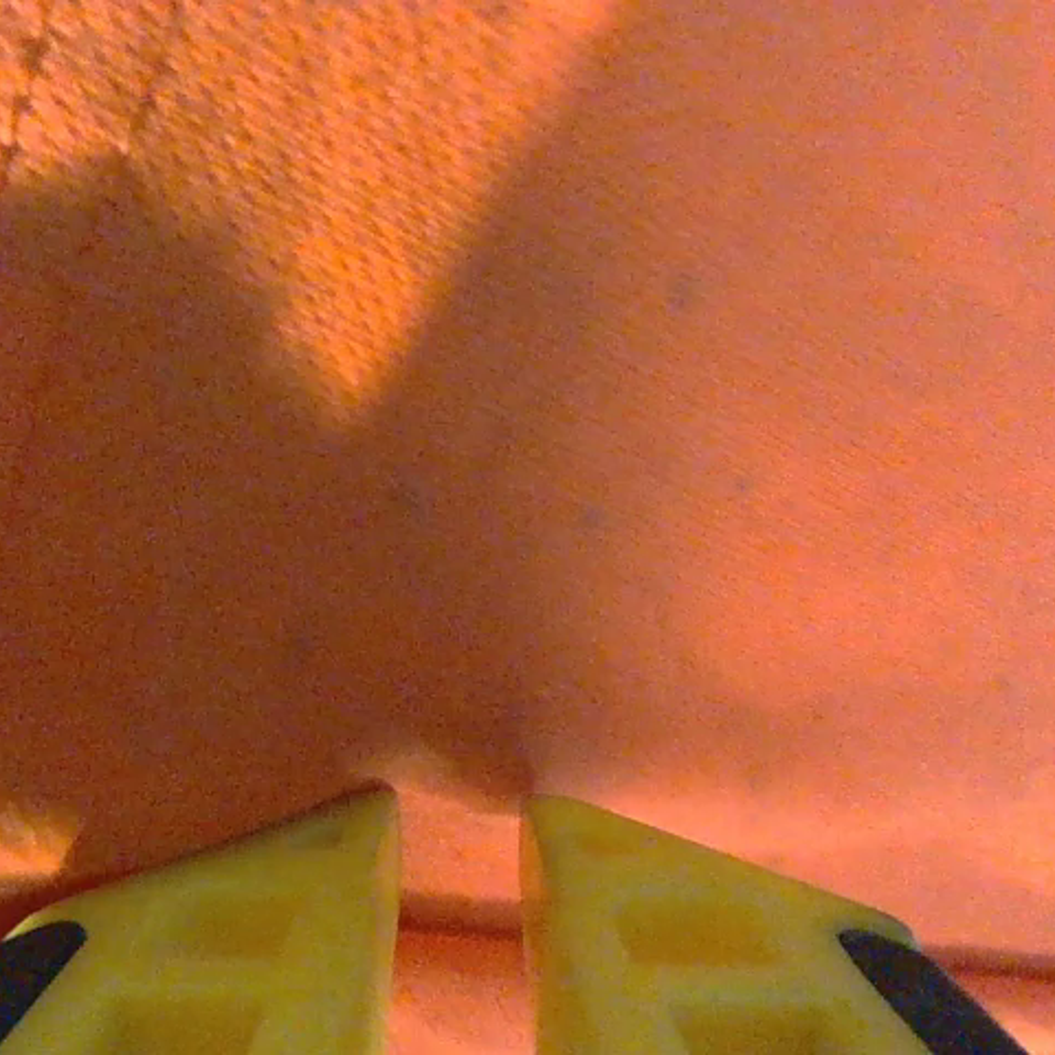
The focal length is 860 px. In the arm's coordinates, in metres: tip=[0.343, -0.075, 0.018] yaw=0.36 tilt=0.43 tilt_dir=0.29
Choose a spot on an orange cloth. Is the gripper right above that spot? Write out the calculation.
Orange cloth: pixel (623, 396)
Where the gripper would land: (439, 809)
Gap right in the picture ≈ 0.019 m
Gap up in the picture ≈ 0.046 m
Picture right, in the arm's axes = (cos(yaw), sin(yaw)) = (cos(0.36), sin(0.36)) = (0.936, 0.352)
Picture up, in the arm's axes = (-sin(yaw), cos(yaw)) = (-0.352, 0.936)
Move = gap right · picture right + gap up · picture up = 0.019 · (0.936, 0.352) + 0.046 · (-0.352, 0.936) = (0.002, 0.050) m
Target = tip + move = (0.343, -0.075) + (0.002, 0.050) = (0.345, -0.025) m
Length of the move = √(0.002² + 0.050²) = 0.050 m
Lined up (within 0.02 m)? 0.050 ≥ 0.02, so no
